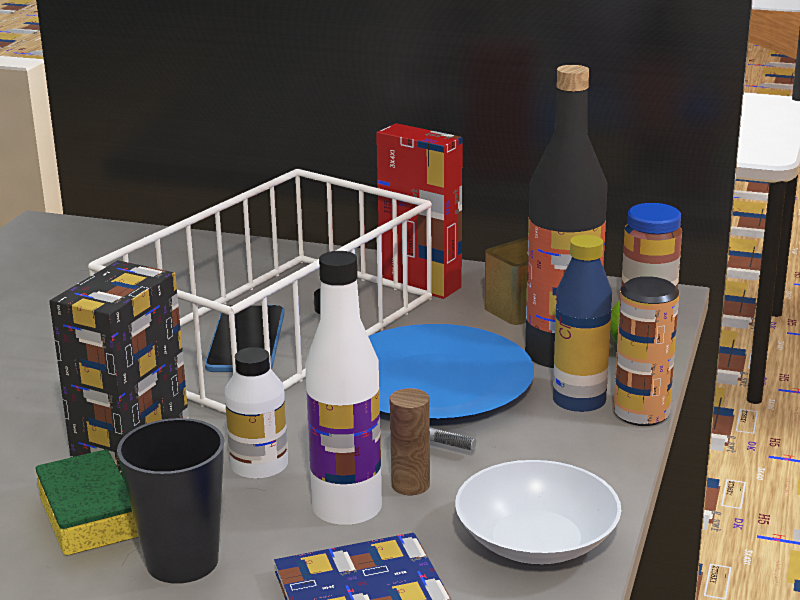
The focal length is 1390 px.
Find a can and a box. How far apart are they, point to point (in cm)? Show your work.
Can: pixel (645, 350), depth: about 126.9 cm
Box: pixel (118, 355), depth: about 118.4 cm
Gap across the image: about 46.3 cm
Depth gap = 126.9 - 118.4 = 8.5 cm
Total distance = sqrt(gap across the image^2 + depth gap^2) = sqrt(46.3^2 + 8.5^2) = 47.1 cm
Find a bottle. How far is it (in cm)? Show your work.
Position in the image: (343, 401)
Edges: (306, 388), (378, 386)
Apparent size = sqrt((378 - 306)^2 + (388 - 386)^2) = 72 px
Actual size: about 5.8 cm
Depth = focal length * actual size / apparent size = 1390 * 5.8 / 72 = 112.0 cm
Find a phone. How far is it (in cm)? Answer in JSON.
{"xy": [244, 335], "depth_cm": 147.2}
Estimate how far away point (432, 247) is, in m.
1.546
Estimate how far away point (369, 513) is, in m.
1.173
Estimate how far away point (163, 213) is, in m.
1.891
